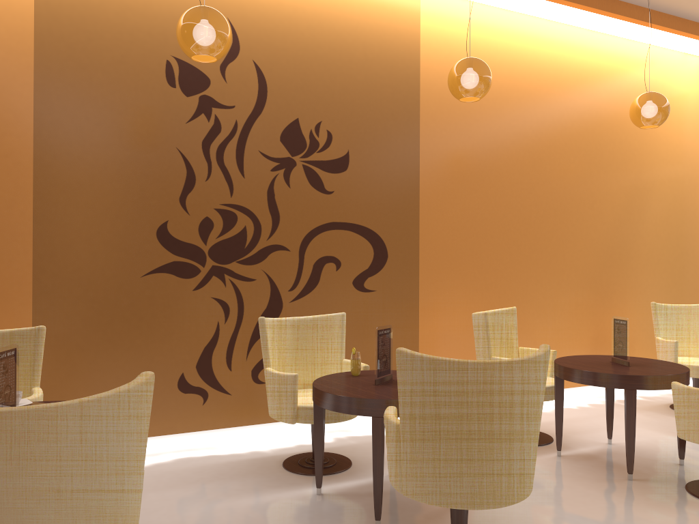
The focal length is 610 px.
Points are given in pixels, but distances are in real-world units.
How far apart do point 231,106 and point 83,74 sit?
106cm

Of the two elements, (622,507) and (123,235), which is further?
(123,235)

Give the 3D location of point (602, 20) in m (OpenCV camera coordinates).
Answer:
(2.58, -2.47, 6.17)

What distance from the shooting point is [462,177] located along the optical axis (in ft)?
18.7

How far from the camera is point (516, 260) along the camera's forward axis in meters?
5.97

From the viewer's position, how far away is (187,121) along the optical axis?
4565 millimetres

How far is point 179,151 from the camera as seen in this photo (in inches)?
179

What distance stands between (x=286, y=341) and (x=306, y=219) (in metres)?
1.11

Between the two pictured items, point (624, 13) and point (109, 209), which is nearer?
point (109, 209)

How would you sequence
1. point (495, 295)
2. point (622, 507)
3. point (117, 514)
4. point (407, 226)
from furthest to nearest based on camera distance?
point (495, 295), point (407, 226), point (622, 507), point (117, 514)

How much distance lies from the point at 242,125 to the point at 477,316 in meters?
2.37

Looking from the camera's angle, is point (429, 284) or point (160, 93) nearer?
point (160, 93)

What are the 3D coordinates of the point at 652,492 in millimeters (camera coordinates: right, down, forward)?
(1844, 1400, 3680)

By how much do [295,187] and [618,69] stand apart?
4.05 meters

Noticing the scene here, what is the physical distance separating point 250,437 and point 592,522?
8.51 ft

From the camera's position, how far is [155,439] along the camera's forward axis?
457 centimetres

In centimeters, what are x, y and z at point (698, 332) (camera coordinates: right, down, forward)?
(350, 71, 607)

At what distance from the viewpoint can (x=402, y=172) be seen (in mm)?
5398

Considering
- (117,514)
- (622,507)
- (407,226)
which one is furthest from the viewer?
(407,226)

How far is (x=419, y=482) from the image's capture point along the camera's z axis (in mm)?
2609

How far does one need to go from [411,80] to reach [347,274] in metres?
1.85

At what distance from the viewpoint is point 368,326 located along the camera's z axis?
17.2 feet

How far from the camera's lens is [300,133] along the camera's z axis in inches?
196
